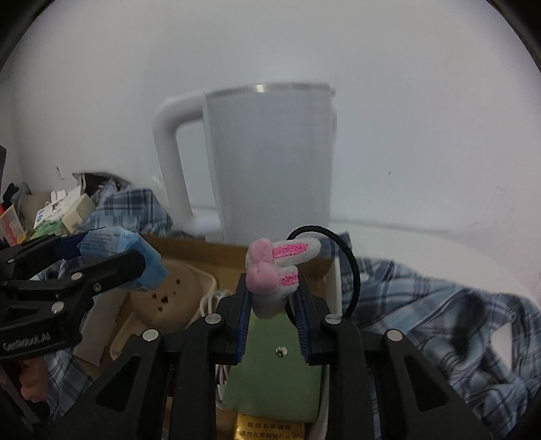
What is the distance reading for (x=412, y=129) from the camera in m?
0.215

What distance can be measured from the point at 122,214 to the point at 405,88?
45.7 cm

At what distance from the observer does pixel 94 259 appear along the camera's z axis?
86 millimetres

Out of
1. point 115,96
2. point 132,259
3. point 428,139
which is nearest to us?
point 132,259

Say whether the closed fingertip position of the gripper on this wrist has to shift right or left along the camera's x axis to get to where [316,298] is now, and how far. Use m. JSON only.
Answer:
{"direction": "right", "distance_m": 0.021}

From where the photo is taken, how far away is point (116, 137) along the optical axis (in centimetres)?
35.0

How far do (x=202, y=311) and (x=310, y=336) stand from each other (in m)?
0.138

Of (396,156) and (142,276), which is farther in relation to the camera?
(396,156)

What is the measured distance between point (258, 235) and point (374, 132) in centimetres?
20.8

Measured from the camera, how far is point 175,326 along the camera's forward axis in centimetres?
16.9

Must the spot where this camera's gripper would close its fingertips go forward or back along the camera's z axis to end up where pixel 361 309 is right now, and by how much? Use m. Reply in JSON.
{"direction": "forward", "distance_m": 0.036}

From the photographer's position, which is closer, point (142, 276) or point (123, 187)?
point (142, 276)

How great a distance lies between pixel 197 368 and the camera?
0.050m

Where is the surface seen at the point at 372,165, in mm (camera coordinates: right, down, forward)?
(148, -88, 267)

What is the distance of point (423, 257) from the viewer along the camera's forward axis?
253mm

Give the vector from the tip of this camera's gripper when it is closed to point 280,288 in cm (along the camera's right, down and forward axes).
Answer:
(0.4, -0.7, -3.4)

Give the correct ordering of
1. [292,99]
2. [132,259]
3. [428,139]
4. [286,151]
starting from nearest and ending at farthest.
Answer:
[132,259] → [292,99] → [286,151] → [428,139]

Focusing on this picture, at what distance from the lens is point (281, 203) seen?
20.3 centimetres

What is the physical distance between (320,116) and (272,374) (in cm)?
21.6

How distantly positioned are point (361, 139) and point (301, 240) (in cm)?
22.0

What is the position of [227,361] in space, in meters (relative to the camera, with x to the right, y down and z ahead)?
(-0.016, 0.050, 0.064)

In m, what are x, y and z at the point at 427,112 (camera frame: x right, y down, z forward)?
(0.216, -0.156, 0.190)

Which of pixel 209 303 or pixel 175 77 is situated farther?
pixel 175 77

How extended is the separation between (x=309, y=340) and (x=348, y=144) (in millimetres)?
265

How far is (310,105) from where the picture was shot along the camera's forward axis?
0.497 ft

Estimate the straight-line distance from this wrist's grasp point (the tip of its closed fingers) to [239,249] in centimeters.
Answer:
8.2

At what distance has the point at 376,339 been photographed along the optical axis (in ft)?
0.219
